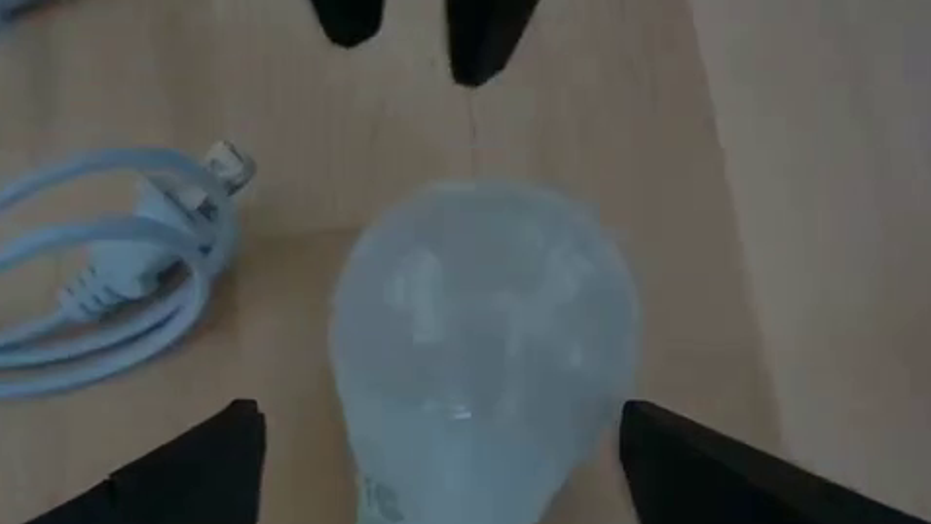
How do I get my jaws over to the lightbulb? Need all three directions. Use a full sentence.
Your fingertips get to the lightbulb if you move the hand 6 mm to the right, 17 mm up and 4 mm forward.

